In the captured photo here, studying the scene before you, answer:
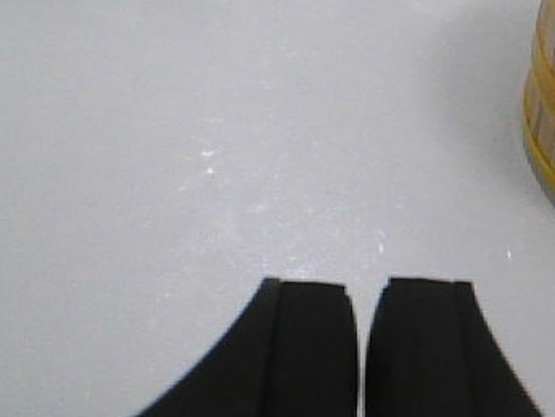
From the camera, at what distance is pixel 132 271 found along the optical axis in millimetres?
472

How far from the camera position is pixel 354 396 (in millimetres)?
91

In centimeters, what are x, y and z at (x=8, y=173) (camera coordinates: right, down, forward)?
(-17.1, -2.4, 53.2)

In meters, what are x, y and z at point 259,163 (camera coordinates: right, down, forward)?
(-0.011, -0.029, 0.509)

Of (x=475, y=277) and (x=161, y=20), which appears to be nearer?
(x=475, y=277)

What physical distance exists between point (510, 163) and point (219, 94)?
20.6cm

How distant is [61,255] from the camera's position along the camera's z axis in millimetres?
486

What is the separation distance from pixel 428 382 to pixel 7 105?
53.1 cm

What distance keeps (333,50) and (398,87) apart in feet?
0.200

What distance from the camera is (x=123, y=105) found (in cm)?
55.8

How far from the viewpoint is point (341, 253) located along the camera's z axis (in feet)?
1.510

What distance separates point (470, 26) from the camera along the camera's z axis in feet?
1.858

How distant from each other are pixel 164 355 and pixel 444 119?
23.1cm

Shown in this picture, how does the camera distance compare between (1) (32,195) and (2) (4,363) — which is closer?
(2) (4,363)

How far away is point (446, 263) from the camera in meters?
0.446

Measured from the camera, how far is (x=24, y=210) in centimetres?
51.1

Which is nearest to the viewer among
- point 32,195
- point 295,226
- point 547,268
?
point 547,268

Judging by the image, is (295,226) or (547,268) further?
(295,226)

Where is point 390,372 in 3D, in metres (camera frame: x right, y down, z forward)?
(0.013, 0.019, 0.094)

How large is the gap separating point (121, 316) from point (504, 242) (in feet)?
0.724

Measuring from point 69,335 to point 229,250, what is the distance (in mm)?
97

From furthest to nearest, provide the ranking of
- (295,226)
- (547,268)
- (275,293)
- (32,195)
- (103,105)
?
1. (103,105)
2. (32,195)
3. (295,226)
4. (547,268)
5. (275,293)

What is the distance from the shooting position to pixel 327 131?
1.705ft
